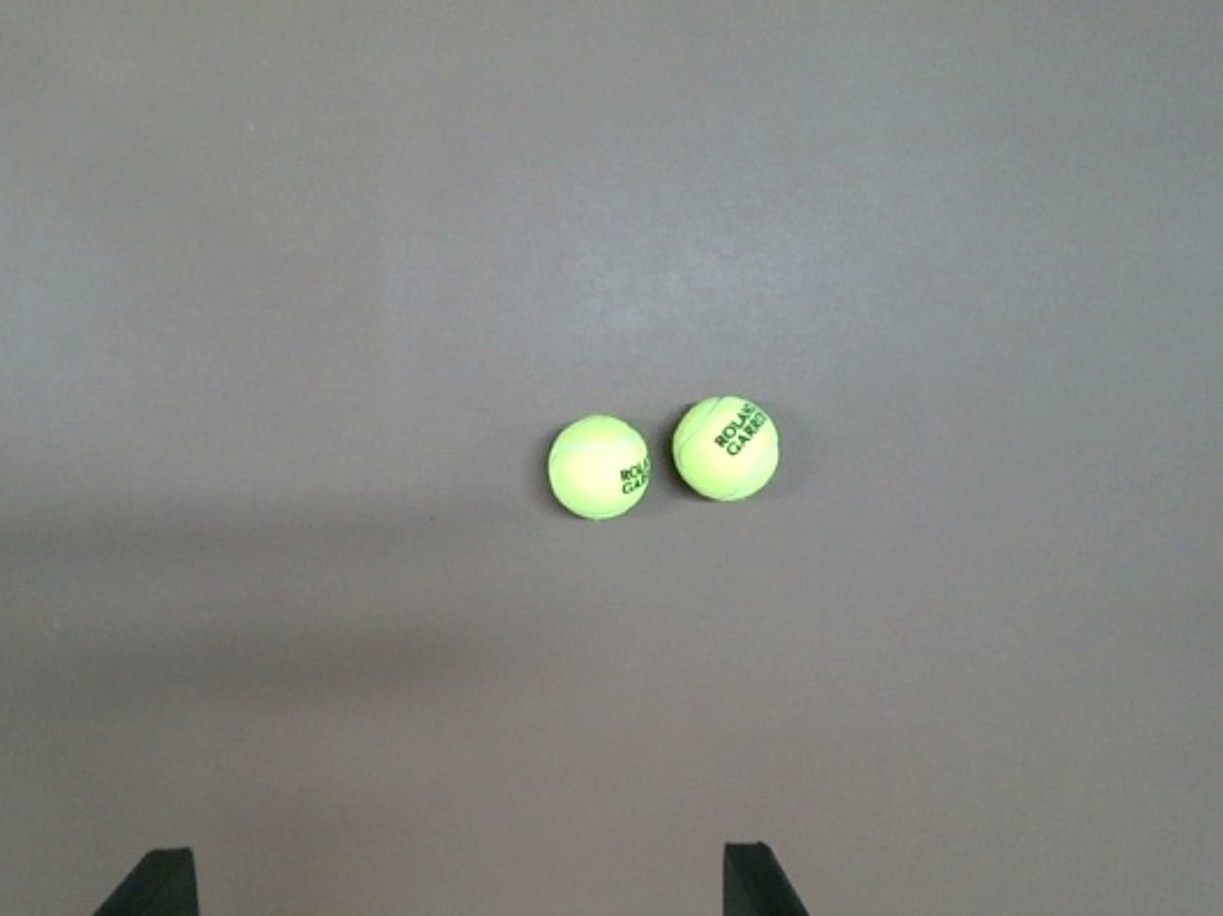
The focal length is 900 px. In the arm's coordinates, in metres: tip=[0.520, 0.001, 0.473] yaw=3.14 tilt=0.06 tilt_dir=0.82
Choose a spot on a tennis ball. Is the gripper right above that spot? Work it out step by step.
Tennis ball: at (598, 464)
Where the gripper would land: (524, 513)
Gap right in the image ≈ 0.050 m
Gap up in the image ≈ 0.039 m
Image right, in the arm's axes = (cos(yaw), sin(yaw)) = (cos(3.14), sin(3.14)) = (-1.000, 0.002)
Image up, in the arm's axes = (-sin(yaw), cos(yaw)) = (-0.002, -1.000)
Move = gap right · image right + gap up · image up = 0.050 · (-1.000, 0.002) + 0.039 · (-0.002, -1.000) = (-0.050, -0.039) m
Goal = tip + move = (0.520, 0.001) + (-0.050, -0.039) = (0.470, -0.038) m
Distance to move = √((-0.050)² + (-0.039)²) = 0.063 m
Lined up (within 0.02 m)? 0.063 ≥ 0.02, so no
